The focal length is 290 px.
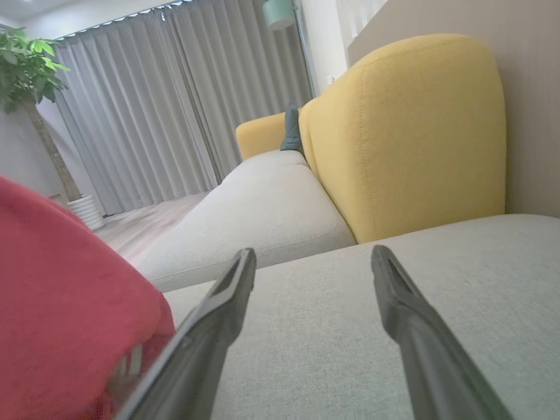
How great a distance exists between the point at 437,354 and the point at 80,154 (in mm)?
4617

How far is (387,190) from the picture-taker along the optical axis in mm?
543

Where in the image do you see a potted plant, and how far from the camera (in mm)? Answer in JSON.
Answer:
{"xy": [13, 70], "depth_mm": 2767}

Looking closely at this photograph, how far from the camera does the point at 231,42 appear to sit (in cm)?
349.7

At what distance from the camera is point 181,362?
0.212 ft

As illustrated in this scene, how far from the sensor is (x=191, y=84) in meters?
3.623

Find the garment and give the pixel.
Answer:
[23,280]

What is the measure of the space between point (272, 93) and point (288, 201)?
3077 millimetres

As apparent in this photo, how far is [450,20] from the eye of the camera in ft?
2.166

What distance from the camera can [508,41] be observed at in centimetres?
49.5

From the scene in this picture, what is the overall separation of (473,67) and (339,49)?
1.496 metres

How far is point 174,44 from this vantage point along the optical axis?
3.506 m

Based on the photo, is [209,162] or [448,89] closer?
[448,89]

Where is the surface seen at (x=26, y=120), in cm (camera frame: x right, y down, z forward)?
(-260.2, -91.7, 320.0)

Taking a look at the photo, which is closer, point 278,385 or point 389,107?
point 278,385

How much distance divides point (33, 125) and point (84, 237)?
3786 millimetres

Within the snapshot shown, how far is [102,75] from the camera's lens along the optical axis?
3.623 m

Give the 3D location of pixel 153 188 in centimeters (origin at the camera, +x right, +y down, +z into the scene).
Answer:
(-164.4, -26.8, 396.0)

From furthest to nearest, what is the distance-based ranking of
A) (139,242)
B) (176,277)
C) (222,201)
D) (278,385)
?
(139,242) → (222,201) → (176,277) → (278,385)
